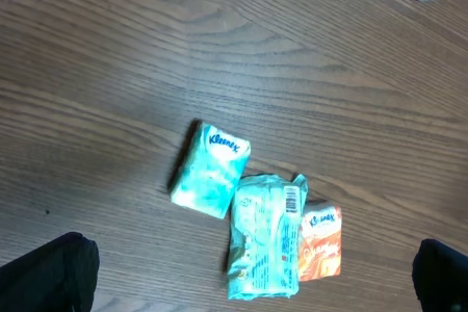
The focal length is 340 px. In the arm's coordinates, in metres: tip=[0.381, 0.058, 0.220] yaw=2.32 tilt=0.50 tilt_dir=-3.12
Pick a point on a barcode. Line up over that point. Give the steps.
Barcode: pixel (290, 190)
Going straight down, the gripper lands at: (165, 147)
Error right in the image ≈ 0.115 m
Error up in the image ≈ -0.043 m
Image right, in the arm's axes = (cos(yaw), sin(yaw)) = (cos(2.32), sin(2.32)) = (-0.681, 0.732)
Image up, in the arm's axes = (-sin(yaw), cos(yaw)) = (-0.732, -0.681)
Move = error right × image right + error up × image up = 0.115 × (-0.681, 0.732) + (-0.043) × (-0.732, -0.681) = (-0.047, 0.113) m
Goal = tip + move = (0.381, 0.058) + (-0.047, 0.113) = (0.334, 0.171) m
Distance to move = √((-0.047)² + 0.113²) = 0.122 m
Already lined up (within 0.02 m)? 0.122 ≥ 0.02, so no
